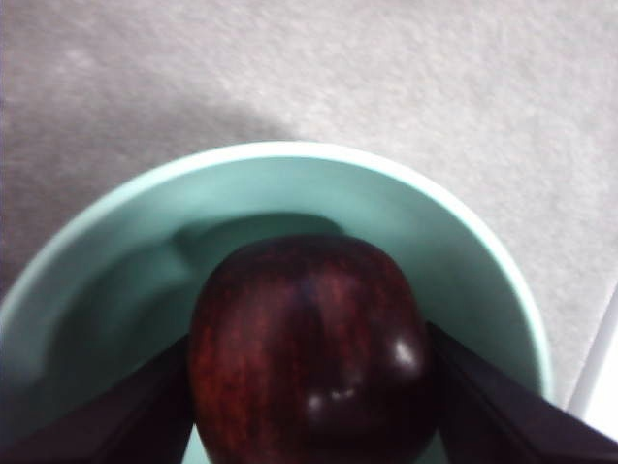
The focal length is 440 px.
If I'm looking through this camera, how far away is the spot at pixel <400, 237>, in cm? about 12.3 centimeters
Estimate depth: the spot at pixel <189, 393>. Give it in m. about 0.105 meters
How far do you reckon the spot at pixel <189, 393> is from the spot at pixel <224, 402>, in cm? about 1.4 centimeters
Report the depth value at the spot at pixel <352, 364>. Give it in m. about 0.095 meters
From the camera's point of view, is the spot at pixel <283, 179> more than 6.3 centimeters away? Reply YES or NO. YES
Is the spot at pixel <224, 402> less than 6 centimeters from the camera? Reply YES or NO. NO
